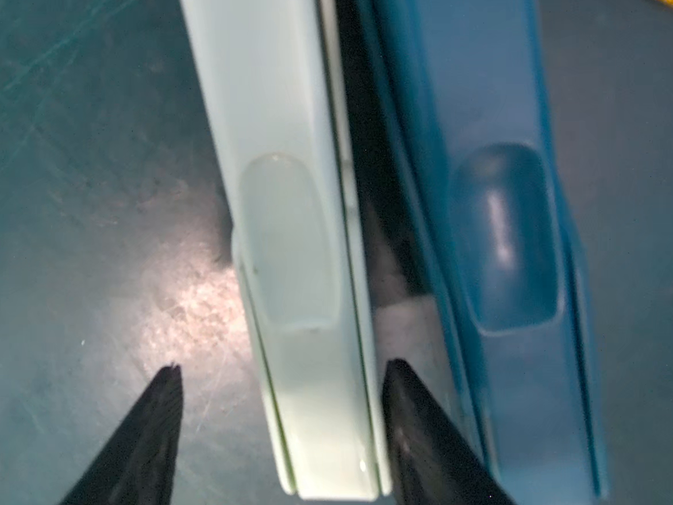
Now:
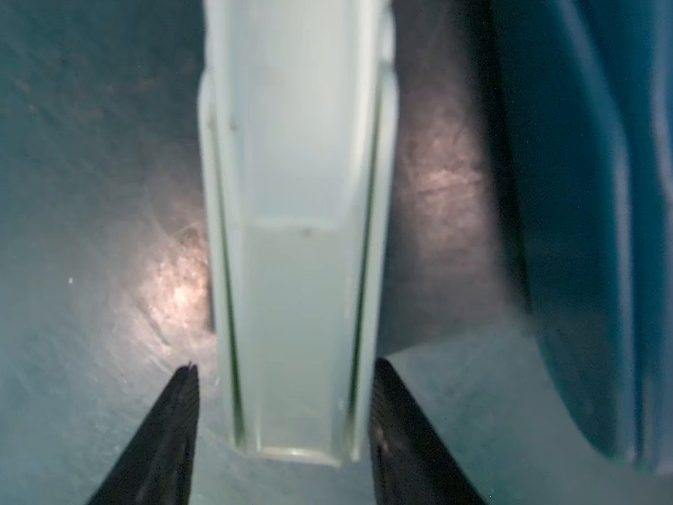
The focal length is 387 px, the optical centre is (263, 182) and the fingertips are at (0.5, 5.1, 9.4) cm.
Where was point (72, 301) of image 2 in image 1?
[82, 359]
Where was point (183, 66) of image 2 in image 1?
[177, 192]
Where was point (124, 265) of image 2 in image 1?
[125, 332]
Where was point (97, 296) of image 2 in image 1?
[102, 355]
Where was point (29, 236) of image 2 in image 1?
[51, 306]
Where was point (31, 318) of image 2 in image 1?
[46, 370]
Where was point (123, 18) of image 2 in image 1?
[134, 157]
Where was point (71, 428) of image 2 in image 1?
[74, 464]
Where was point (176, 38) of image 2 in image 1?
[171, 173]
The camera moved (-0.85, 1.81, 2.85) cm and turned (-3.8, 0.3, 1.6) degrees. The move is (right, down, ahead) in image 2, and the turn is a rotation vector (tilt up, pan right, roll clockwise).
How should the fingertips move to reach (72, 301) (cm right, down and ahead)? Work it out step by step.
Match in image 1: (82, 359)
Lens distortion: small, but non-square pixels can throw off triangulation
Depth by eye ≈ 10.5 cm
Right of the camera ≈ -5.2 cm
Down from the camera ≈ 3.0 cm
Offset = (right, down, depth) - fingertips = (-5.2, 3.0, 10.5) - (0.5, 5.1, 9.4) = (-5.7, -2.1, 1.1) cm
Between the fingers? no
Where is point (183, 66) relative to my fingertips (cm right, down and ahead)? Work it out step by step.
Match in image 1: (177, 192)
Lens distortion: small, but non-square pixels can throw off triangulation
Depth by eye ≈ 7.9 cm
Right of the camera ≈ -1.7 cm
Down from the camera ≈ -2.2 cm
Offset = (right, down, depth) - fingertips = (-1.7, -2.2, 7.9) - (0.5, 5.1, 9.4) = (-2.2, -7.3, -1.5) cm
Between the fingers? no
